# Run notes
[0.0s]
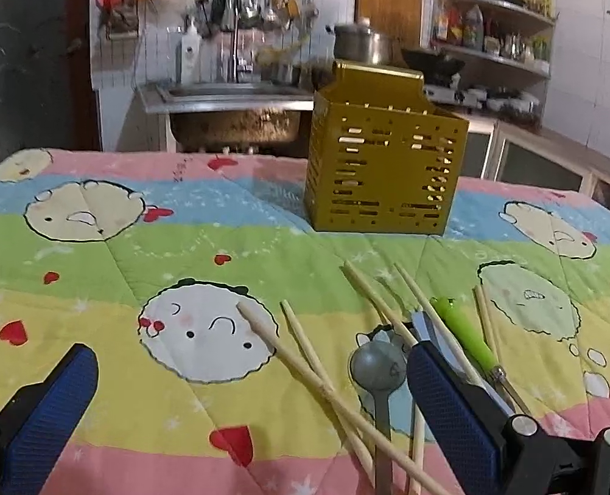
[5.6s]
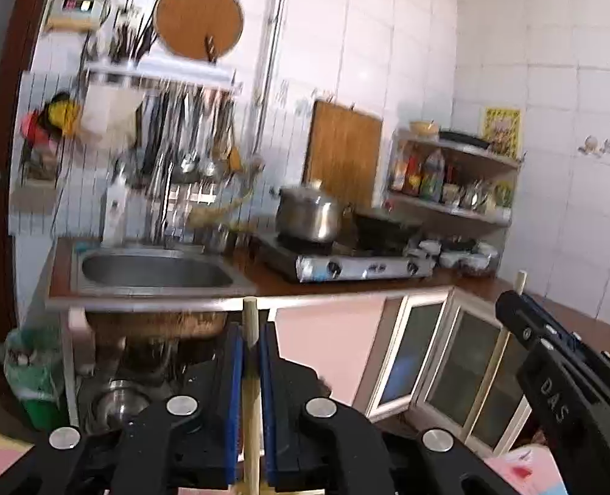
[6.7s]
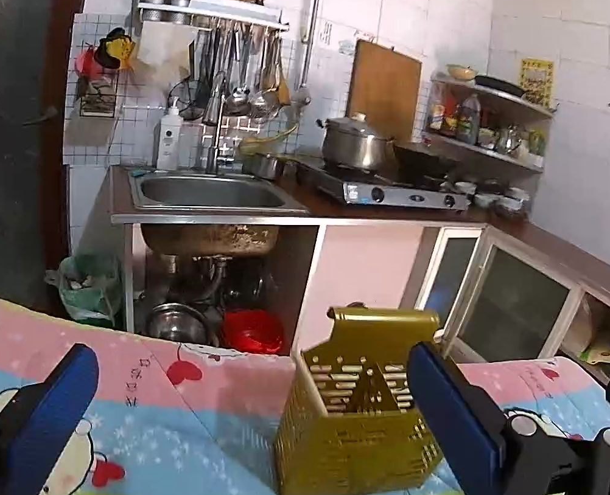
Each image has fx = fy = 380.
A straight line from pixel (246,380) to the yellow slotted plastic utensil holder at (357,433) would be nineteen centimetres long.
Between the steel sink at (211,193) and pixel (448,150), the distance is one hundred fifty-one centimetres.
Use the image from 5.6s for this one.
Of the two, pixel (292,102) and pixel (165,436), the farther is pixel (292,102).
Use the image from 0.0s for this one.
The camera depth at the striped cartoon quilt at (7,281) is twenty-three centimetres.
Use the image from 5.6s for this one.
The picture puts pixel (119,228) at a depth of one hundred twenty-five centimetres.
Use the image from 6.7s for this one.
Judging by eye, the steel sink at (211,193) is one hundred eighteen centimetres from the camera.
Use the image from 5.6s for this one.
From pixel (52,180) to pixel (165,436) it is one hundred nineteen centimetres.
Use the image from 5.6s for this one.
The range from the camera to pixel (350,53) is one hundred sixty-seven centimetres.
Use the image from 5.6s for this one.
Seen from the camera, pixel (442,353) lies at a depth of one hundred fifty-nine centimetres.
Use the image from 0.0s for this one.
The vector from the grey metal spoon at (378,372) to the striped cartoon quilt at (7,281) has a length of twenty-nine centimetres.
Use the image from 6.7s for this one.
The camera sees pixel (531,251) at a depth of one hundred forty centimetres.
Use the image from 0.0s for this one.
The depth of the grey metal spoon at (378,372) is twenty-two centimetres.
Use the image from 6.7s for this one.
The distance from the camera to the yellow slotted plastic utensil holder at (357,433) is twenty-six centimetres.
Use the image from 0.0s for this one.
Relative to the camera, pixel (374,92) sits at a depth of thirty-nine centimetres.
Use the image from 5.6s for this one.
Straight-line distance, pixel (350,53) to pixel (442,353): one hundred forty-seven centimetres.
